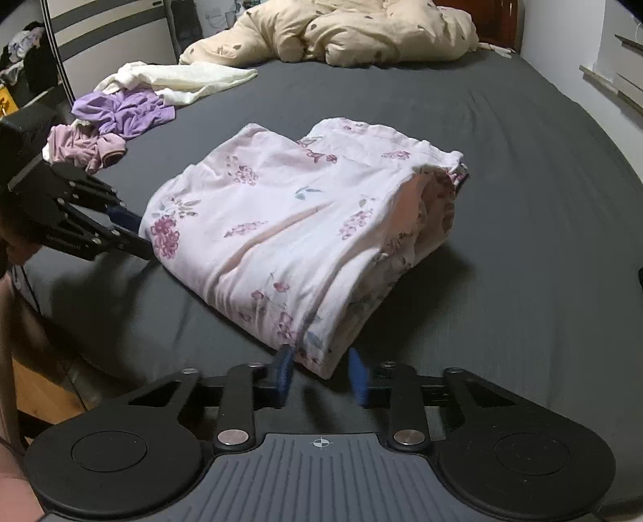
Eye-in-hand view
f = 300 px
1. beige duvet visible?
Yes.
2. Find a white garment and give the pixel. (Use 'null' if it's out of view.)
(181, 80)
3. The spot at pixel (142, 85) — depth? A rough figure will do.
About 20 inches.
